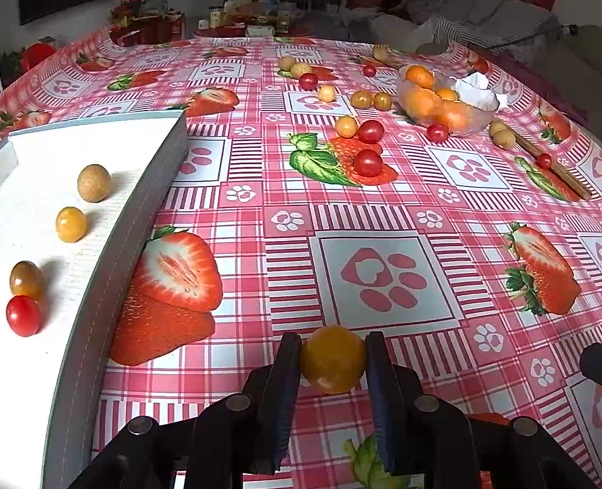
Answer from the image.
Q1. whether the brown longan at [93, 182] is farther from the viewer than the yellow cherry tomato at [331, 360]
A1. yes

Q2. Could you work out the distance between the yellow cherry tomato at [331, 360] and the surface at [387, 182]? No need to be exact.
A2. 17 centimeters

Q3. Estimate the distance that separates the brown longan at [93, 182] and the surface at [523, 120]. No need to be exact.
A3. 56 centimeters

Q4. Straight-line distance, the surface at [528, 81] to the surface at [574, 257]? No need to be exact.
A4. 108 centimeters

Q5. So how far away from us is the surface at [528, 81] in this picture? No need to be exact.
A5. 87 centimeters

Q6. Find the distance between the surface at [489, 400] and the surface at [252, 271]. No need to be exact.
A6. 14 centimeters

